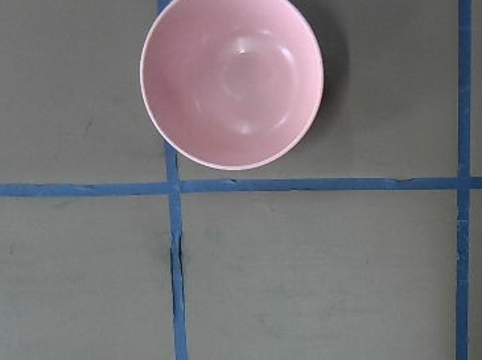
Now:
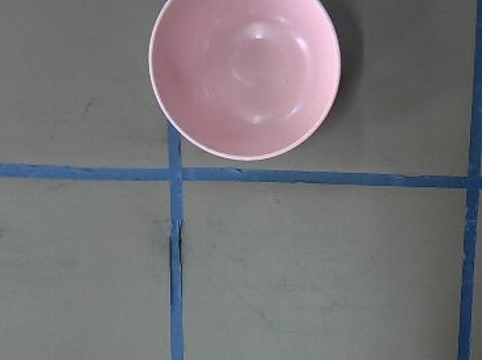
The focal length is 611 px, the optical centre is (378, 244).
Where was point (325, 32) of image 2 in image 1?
[307, 42]
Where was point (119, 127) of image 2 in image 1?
[118, 144]
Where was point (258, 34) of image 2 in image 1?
[244, 48]
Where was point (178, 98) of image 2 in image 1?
[170, 113]
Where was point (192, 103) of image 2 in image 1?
[184, 117]
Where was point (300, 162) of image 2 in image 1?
[292, 170]
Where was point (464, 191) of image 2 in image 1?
[454, 192]
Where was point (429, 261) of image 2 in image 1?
[424, 263]
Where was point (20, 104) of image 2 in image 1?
[24, 127]
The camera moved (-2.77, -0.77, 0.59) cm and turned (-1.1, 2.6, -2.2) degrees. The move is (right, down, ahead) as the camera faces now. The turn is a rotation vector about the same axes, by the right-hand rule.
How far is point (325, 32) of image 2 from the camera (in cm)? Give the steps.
In image 1: (307, 42)
Lens distortion: small
Without the rotation = (307, 42) rotated by (1.1, -2.6, 2.2) degrees = (286, 24)
Shift in x = 286 - 325 = -39 px
Pixels from centre = 286 - 378 = -92 px
Depth = (focal length * move right - pixels from centre * move ahead) / shift = (611 * (-2.77) - (-92) * 0.59) / (-39) = (-1692.47 - (-54.28)) / (-39) = -1638.19 / (-39) = 42.0 cm
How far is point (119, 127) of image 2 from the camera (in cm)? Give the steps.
In image 1: (118, 144)
Lens distortion: small
Without the rotation = (118, 144) rotated by (1.1, -2.6, 2.2) degrees = (88, 119)
Shift in x = 88 - 119 = -31 px
Pixels from centre = 88 - 378 = -290 px
Depth = (focal length * move right - pixels from centre * move ahead) / shift = (611 * (-2.77) - (-290) * 0.59) / (-31) = (-1692.47 - (-171.1)) / (-31) = -1521.37 / (-31) = 49.1 cm
